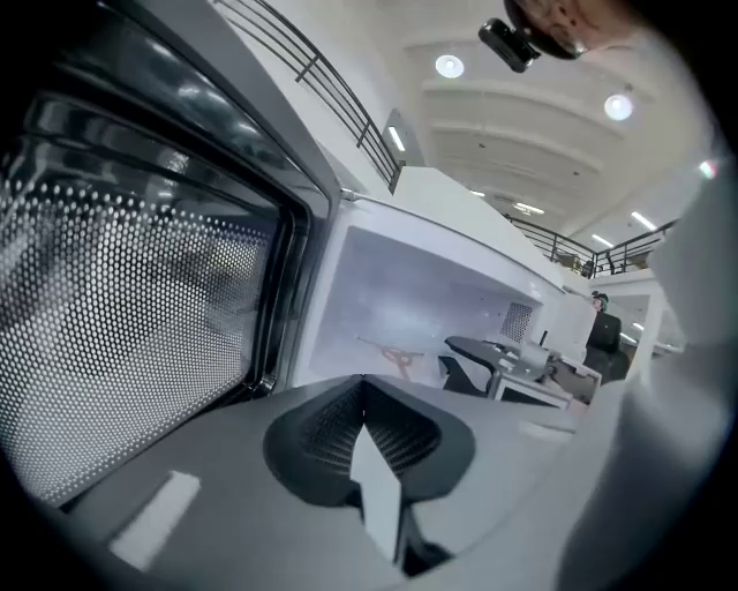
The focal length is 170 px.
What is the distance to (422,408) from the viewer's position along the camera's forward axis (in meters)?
0.065

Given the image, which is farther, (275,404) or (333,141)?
(333,141)

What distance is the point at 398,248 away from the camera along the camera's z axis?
18.6 cm

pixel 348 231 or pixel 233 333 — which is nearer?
pixel 233 333

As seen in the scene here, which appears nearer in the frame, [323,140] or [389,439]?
[389,439]

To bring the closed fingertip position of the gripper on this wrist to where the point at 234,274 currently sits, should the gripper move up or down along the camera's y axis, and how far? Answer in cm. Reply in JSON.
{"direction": "up", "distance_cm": 6.5}

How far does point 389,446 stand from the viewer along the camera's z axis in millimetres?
81

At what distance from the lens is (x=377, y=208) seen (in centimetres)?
16.1

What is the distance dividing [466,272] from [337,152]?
9.634 feet

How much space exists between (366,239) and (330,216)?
5.6cm

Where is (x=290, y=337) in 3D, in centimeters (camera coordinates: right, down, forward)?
(-6.7, 3.8, 14.3)

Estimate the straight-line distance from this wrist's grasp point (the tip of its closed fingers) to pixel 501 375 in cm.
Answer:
12.7

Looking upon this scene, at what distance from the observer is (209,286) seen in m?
0.071

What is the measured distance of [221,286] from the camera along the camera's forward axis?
80 mm

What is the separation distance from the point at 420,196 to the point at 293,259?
401.5 cm

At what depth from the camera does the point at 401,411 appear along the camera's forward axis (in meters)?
0.072

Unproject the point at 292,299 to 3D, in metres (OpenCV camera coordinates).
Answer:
(-0.058, 0.004, 0.130)

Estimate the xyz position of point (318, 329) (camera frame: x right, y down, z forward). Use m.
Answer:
(-0.053, 0.038, 0.187)

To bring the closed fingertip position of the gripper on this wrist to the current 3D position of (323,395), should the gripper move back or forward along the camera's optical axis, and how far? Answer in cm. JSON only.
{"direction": "back", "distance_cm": 3.2}

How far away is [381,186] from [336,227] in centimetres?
375.1

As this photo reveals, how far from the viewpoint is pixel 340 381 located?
9.5 centimetres

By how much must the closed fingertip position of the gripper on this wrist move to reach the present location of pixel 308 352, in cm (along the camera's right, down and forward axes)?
(-7.5, 1.4, 8.1)

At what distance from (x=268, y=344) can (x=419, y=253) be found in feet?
0.556

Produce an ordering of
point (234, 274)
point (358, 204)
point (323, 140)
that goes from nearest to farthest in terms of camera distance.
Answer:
point (234, 274) → point (358, 204) → point (323, 140)

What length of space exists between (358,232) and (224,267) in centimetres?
12.7

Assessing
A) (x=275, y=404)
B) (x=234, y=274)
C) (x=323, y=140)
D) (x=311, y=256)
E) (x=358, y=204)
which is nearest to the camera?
(x=275, y=404)

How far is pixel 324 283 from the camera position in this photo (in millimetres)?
174
